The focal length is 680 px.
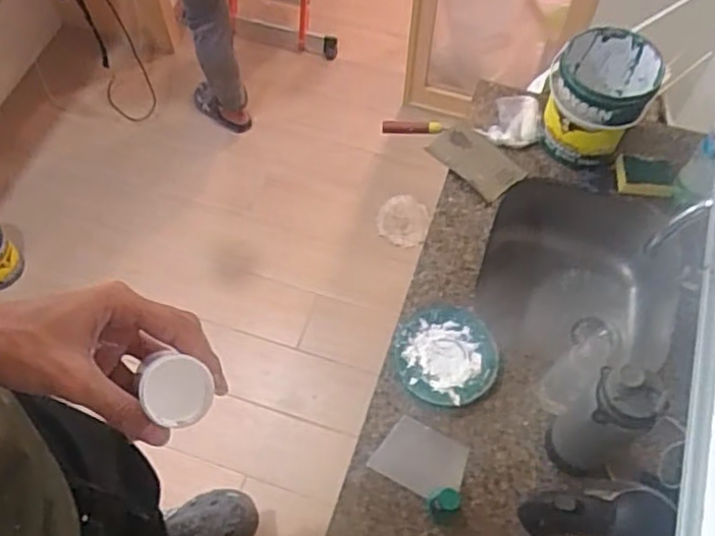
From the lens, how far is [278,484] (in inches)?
74.81

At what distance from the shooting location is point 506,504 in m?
1.028

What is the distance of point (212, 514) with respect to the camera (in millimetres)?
1277

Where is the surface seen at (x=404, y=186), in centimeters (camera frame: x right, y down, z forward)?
(16.7, -28.9, 242.4)

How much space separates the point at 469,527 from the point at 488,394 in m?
0.209

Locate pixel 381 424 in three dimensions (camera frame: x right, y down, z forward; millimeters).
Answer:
(38, 249, 1082)

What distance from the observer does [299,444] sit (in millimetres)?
1956

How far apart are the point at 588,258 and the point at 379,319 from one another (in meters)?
0.822

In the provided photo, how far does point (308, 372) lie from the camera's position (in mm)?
2077

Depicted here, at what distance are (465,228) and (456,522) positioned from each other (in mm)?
514

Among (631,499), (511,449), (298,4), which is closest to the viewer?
(631,499)

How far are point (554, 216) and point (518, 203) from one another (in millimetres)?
76

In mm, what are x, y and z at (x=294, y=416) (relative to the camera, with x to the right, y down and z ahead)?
(-186, 440, 2012)

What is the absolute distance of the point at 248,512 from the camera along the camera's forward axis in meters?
1.287

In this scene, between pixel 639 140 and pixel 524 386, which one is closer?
pixel 524 386

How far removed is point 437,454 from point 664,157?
0.734 metres

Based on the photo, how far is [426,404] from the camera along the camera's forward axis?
109.5 cm

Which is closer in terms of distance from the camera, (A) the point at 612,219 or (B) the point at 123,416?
(B) the point at 123,416

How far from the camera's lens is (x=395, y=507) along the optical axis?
3.357 feet

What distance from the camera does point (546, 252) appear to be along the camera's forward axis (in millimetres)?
1463

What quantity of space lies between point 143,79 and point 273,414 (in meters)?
1.351

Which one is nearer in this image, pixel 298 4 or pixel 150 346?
pixel 150 346

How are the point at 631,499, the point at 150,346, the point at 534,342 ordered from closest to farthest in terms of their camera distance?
the point at 150,346 < the point at 631,499 < the point at 534,342
